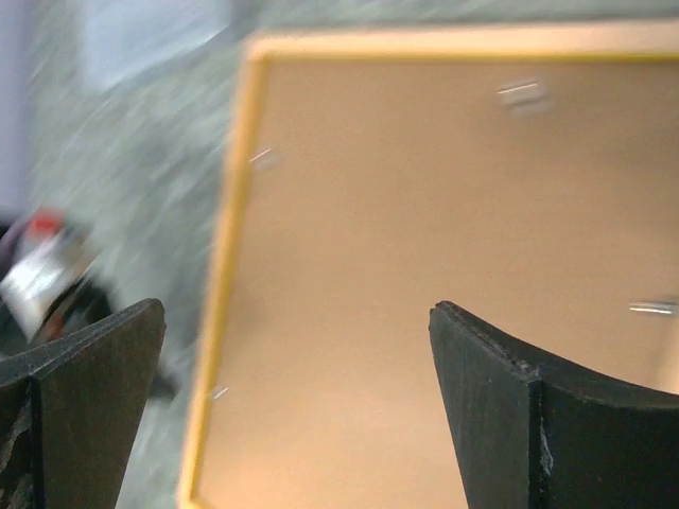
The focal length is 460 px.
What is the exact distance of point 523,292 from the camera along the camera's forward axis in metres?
0.274

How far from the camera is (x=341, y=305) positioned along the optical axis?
0.346m

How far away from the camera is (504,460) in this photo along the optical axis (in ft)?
0.306

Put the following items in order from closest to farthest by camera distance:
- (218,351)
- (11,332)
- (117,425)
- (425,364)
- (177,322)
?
(117,425), (425,364), (11,332), (218,351), (177,322)

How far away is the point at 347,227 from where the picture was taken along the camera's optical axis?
1.117 ft

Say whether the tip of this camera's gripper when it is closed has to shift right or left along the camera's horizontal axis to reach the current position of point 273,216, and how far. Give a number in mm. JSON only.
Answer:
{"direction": "left", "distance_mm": 41}

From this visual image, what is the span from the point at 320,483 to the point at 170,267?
25.1 cm

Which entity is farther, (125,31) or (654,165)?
(125,31)

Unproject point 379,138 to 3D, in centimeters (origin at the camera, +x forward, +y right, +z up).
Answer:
(32.4, 2.7, 8.1)

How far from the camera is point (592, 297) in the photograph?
25.5 centimetres

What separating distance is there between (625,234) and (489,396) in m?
0.190

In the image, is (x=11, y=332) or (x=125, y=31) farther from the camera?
(x=125, y=31)

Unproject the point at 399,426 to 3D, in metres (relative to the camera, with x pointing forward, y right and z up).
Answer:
(0.322, 0.041, -0.119)

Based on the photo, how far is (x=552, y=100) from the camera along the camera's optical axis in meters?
0.263

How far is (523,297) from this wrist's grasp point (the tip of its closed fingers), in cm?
17.5

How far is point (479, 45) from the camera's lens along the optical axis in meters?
0.281

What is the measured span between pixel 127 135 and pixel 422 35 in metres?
0.352

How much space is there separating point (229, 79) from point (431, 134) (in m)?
0.205

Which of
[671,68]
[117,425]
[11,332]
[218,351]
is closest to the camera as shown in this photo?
[117,425]

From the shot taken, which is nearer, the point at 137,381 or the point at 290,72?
the point at 137,381

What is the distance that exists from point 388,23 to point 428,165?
105 millimetres

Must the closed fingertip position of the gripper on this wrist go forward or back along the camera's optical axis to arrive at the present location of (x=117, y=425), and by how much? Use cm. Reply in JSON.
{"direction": "back", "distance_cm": 3.7}

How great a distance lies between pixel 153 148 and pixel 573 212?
0.399 m

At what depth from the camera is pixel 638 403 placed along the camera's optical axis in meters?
0.065

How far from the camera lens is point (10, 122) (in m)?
0.634

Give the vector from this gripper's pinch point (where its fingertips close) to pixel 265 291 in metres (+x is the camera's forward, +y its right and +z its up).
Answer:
(0.240, -0.049, -0.013)

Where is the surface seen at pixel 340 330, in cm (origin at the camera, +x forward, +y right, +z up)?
(34.7, 0.0, -5.7)
